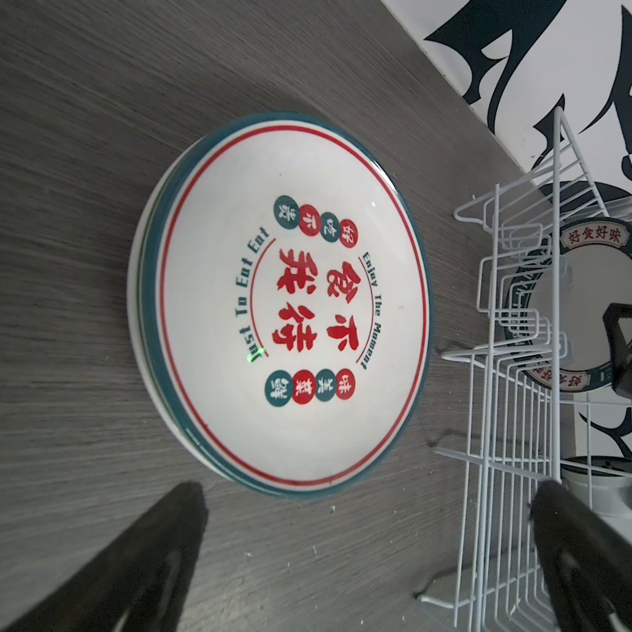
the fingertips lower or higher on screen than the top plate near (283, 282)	lower
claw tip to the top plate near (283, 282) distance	14 cm
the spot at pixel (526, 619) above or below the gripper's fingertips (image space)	below
